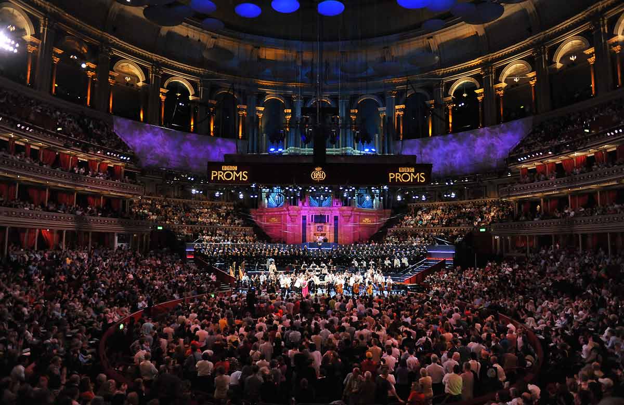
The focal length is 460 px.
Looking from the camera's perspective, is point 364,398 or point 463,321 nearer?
point 364,398

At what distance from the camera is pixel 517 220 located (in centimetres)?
3528

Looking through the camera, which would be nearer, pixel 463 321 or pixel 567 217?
pixel 463 321

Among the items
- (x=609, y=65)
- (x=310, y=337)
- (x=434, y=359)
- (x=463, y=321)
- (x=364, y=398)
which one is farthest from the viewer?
(x=609, y=65)

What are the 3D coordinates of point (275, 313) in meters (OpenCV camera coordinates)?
(-1.40, 4.31, 17.75)

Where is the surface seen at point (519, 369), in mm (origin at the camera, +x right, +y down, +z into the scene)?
(5281, 4250, 11633)

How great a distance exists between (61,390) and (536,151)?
35.9 m

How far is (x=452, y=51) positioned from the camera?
151ft

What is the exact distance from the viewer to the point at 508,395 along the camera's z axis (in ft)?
26.8

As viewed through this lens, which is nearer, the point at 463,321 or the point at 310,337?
the point at 310,337

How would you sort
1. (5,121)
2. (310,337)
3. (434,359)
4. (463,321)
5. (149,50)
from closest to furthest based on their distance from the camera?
1. (434,359)
2. (310,337)
3. (463,321)
4. (5,121)
5. (149,50)

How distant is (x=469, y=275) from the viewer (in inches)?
1162

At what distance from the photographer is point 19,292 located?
56.0ft

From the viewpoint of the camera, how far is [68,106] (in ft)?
120

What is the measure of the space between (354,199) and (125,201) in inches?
839

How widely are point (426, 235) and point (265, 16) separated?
27.5 m

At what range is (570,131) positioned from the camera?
33.4 metres

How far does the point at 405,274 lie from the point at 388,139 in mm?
19042

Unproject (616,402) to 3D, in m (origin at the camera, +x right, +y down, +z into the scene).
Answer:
(4.43, 2.92, 6.66)

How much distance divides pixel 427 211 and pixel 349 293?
1969cm

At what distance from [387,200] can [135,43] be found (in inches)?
1130

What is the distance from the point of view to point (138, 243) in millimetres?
37750

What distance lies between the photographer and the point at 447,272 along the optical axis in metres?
31.9
